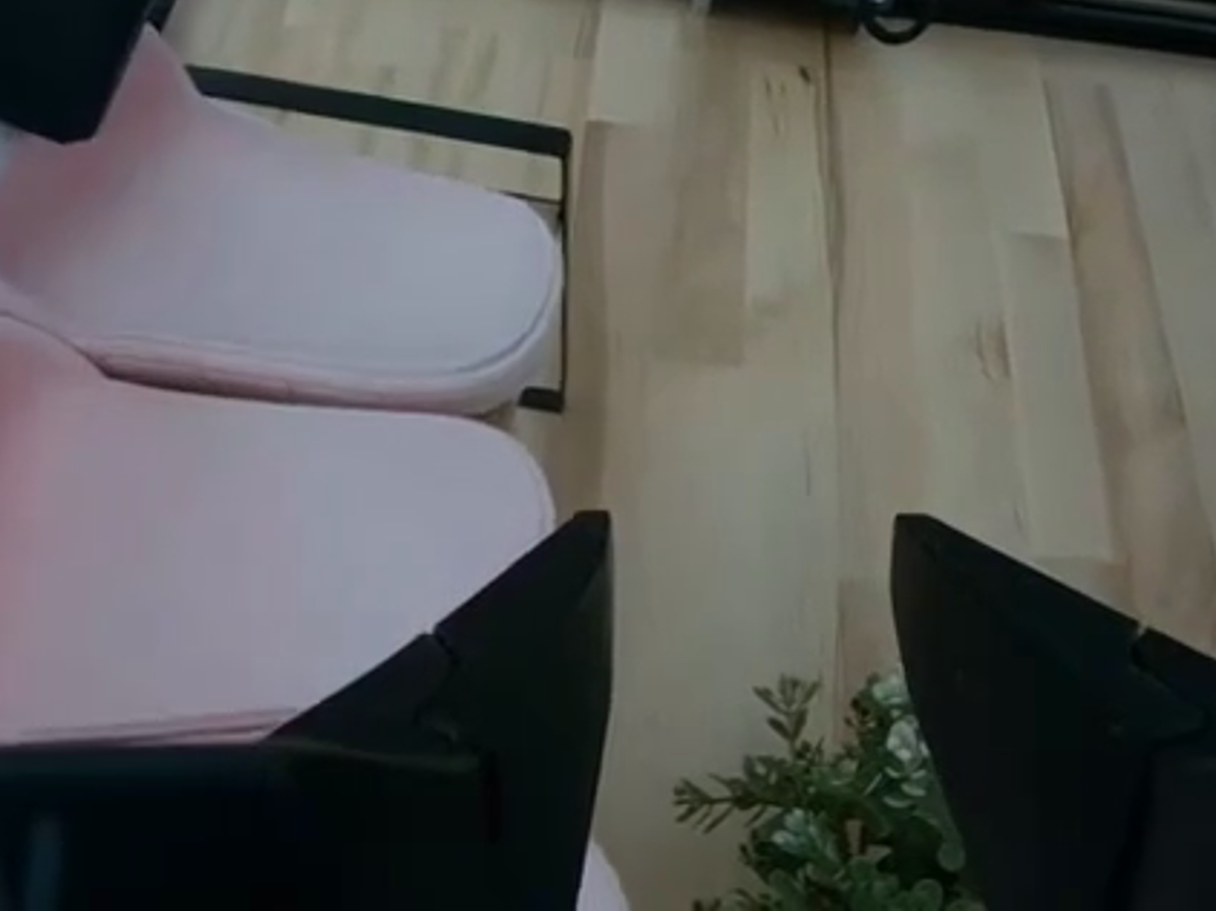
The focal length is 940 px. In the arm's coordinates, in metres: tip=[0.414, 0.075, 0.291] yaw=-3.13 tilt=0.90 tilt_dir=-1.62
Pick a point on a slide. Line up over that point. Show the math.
Slide: at (257, 266)
Going straight down, the gripper lands at: (640, 849)
Error right in the image ≈ -0.118 m
Error up in the image ≈ 0.126 m
Image right, in the arm's axes = (cos(yaw), sin(yaw)) = (cos(-3.13), sin(-3.13)) = (-1.000, -0.012)
Image up, in the arm's axes = (-sin(yaw), cos(yaw)) = (0.012, -1.000)
Move = error right × image right + error up × image up = -0.118 × (-1.000, -0.012) + 0.126 × (0.012, -1.000) = (0.120, -0.125) m
Goal = tip + move = (0.414, 0.075) + (0.120, -0.125) = (0.534, -0.050) m
Distance to move = √(0.120² + (-0.125)²) = 0.173 m
Lined up already (within 0.02 m)? 0.173 ≥ 0.02, so no
